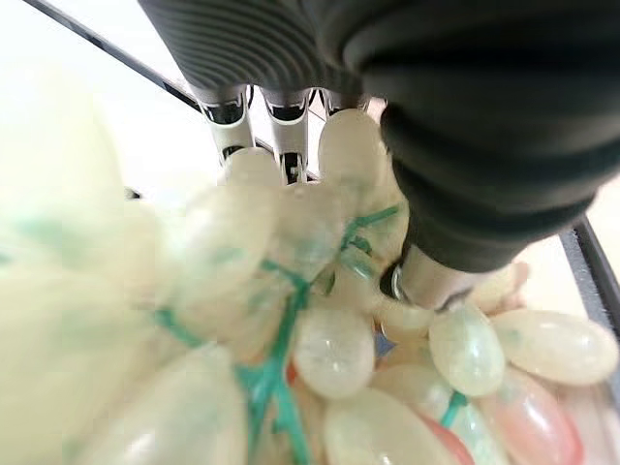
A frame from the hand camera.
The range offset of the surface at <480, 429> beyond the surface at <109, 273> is 0.9 inches.
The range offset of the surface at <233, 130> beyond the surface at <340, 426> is 2.6 inches.
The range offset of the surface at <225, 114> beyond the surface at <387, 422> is 2.3 inches.
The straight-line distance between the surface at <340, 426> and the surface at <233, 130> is 4.9 inches.
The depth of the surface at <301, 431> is 2.8 inches.
